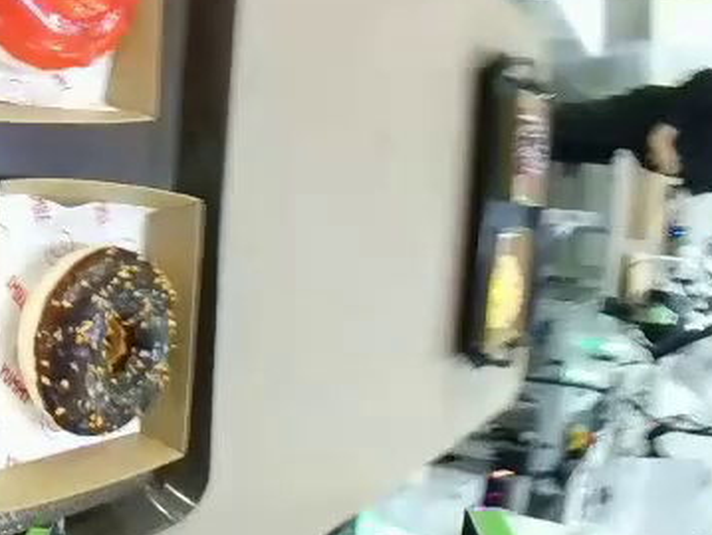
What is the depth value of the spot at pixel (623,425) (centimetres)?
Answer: ~310.1 centimeters
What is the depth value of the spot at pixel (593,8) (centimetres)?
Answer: ~153.8 centimeters
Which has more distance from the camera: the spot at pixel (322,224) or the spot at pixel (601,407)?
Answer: The spot at pixel (601,407)
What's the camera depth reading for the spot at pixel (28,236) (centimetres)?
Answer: ~30.7 centimeters
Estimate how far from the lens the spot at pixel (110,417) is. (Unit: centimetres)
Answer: ~32.9 centimeters
